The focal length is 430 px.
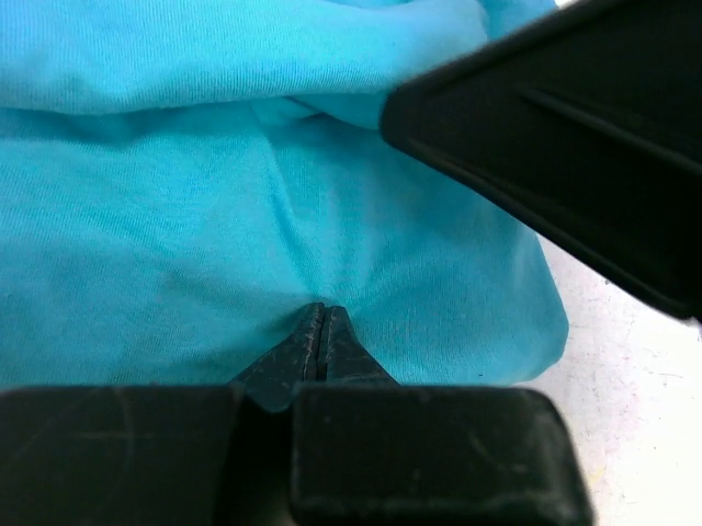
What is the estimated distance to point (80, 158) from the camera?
4.65 inches

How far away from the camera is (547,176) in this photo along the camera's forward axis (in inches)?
3.77

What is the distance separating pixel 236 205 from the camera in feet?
0.44

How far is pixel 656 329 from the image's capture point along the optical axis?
10.26 inches

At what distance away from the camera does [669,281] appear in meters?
0.08

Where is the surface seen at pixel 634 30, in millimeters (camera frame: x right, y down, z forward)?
(54, -44, 79)

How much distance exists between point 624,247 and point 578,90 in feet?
0.11

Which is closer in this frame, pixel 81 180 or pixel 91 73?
pixel 91 73

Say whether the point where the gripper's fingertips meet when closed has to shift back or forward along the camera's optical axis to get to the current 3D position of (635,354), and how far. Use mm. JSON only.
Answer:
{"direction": "forward", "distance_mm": 101}

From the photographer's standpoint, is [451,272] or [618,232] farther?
[451,272]

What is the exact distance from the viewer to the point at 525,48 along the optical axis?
8.8 cm

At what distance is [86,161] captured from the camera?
11.9cm

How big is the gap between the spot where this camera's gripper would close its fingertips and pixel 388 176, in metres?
0.05

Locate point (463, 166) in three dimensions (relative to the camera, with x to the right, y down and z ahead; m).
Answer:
(0.029, -0.025, 0.105)

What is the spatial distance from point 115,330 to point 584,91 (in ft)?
0.42

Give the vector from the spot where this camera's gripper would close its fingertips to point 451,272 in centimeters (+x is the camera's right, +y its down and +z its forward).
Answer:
(4.3, -1.5, 0.2)

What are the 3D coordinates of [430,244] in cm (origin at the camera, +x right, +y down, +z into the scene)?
(3.1, -0.8, 15.2)

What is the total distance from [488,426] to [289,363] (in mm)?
65

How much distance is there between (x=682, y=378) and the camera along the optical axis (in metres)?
0.27

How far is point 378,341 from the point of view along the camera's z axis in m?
0.15

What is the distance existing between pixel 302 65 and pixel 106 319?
0.09 m

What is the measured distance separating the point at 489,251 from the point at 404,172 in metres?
0.04

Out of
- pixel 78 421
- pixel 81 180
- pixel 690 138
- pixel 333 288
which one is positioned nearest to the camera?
pixel 78 421

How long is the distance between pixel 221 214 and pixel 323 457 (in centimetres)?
11.0

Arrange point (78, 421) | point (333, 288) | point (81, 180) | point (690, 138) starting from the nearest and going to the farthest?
point (78, 421) < point (690, 138) < point (81, 180) < point (333, 288)

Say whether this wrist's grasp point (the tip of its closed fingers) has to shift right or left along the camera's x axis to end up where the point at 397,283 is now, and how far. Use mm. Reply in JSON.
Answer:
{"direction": "right", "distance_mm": 24}

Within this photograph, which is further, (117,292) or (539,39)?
(117,292)
